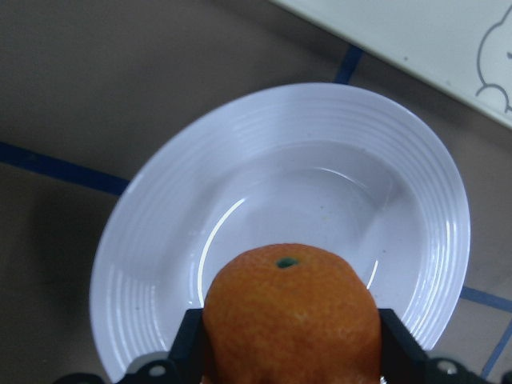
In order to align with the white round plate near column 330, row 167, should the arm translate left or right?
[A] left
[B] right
B
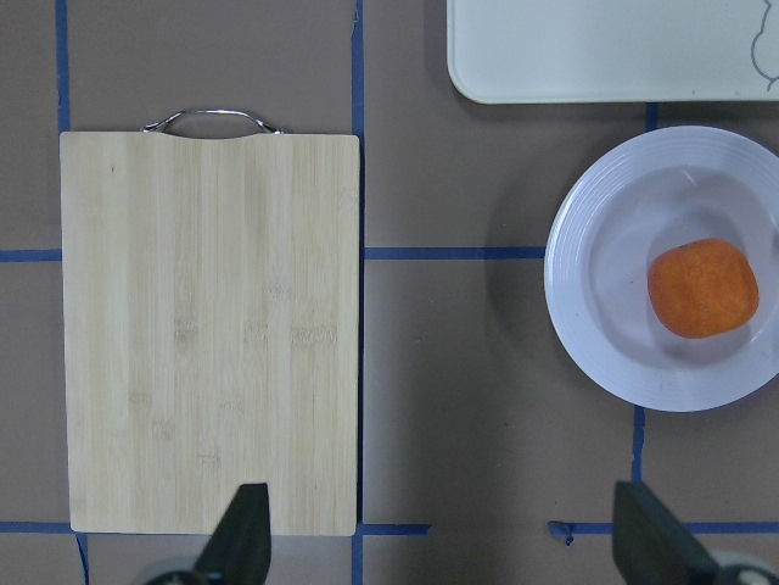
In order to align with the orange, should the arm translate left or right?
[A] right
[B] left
A
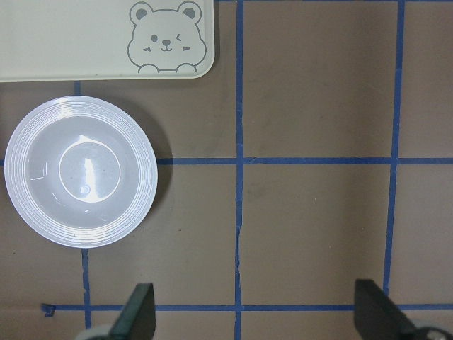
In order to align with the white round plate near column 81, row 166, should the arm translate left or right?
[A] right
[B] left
B
